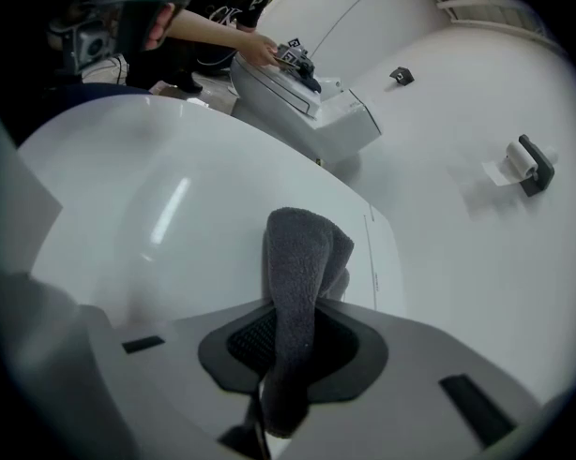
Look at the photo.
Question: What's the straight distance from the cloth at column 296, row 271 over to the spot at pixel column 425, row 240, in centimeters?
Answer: 52.8 cm

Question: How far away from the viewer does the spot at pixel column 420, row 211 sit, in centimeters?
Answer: 39.9 cm

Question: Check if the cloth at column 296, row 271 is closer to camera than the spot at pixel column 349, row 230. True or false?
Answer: true

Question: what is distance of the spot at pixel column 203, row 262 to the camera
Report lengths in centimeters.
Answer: 8.7 cm

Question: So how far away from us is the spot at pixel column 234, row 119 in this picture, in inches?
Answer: 5.6 in

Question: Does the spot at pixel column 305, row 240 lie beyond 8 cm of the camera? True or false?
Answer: true

